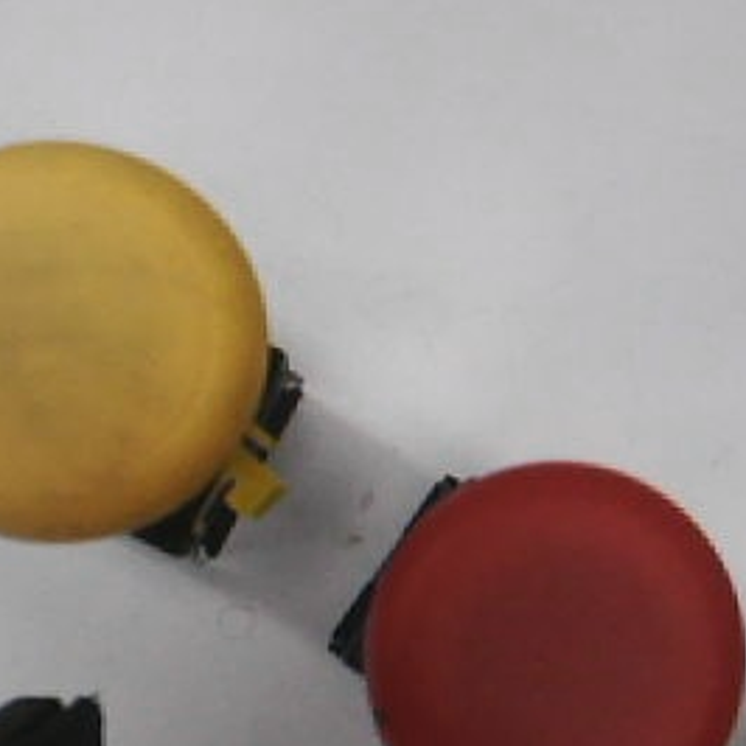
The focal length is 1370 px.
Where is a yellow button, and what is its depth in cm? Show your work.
Position in the image: (57, 315)
Edge pixels: (58, 144), (58, 539)
Size in the image = 539 − 144 = 395 px
Actual size ≈ 3.8 cm
Distance from the camera = focal length × actual size ÷ size in the image = 1370 × 3.8 ÷ 395 = 13.2 cm
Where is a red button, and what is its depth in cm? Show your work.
Position in the image: (556, 638)
Edge pixels: (368, 657), (744, 657)
Size in the image = 744 − 368 = 376 px
Actual size ≈ 3.8 cm
Distance from the camera = focal length × actual size ÷ size in the image = 1370 × 3.8 ÷ 376 = 13.8 cm
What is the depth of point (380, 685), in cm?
13.6
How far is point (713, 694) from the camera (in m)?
0.14
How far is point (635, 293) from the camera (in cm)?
22.0
